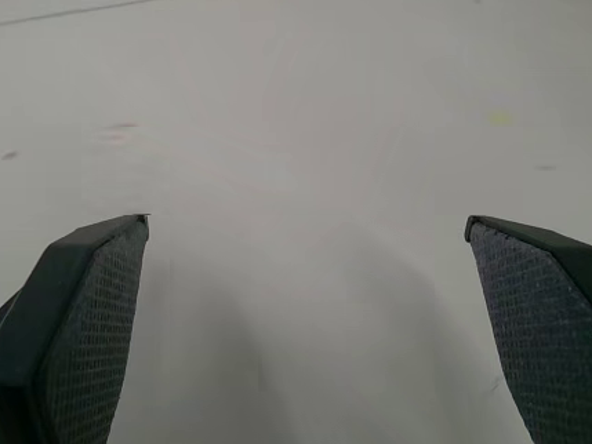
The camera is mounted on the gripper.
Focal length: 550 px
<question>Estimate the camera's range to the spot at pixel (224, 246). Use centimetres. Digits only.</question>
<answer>14.3</answer>
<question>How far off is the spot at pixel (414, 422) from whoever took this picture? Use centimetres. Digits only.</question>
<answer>11.5</answer>
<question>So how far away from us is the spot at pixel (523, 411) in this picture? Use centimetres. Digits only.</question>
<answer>8.8</answer>
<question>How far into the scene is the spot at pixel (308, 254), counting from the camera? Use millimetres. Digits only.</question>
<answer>145</answer>
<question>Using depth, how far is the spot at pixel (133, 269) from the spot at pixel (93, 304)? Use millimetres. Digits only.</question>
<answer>22</answer>
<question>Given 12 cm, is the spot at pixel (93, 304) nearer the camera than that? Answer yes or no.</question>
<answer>yes</answer>
